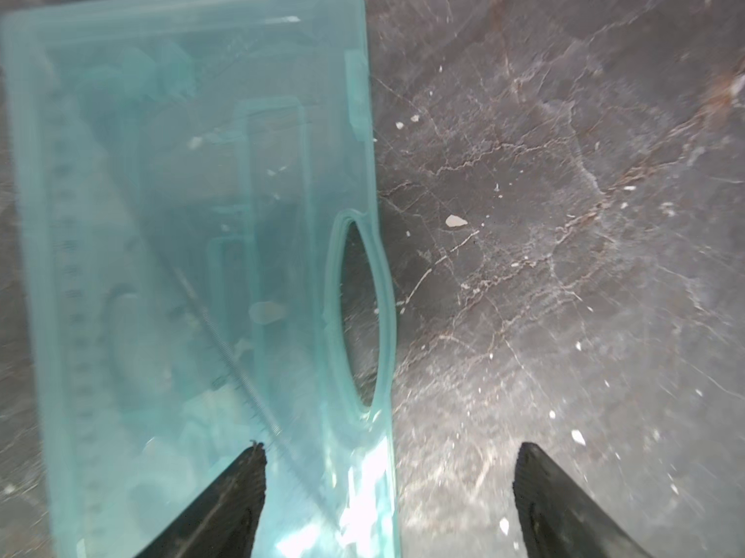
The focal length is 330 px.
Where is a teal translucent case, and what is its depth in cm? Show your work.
Pixel: (192, 113)
Endpoints: (30, 316), (389, 279)
Size in the image = √((389 - 30)² + (316 - 279)²) = 361 px
Real size ≈ 17.4 cm
Depth = focal length × real size / size in the image = 330 × 17.4 / 361 = 15.9 cm
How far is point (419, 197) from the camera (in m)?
0.145
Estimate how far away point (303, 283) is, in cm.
14.9
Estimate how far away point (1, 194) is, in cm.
15.6
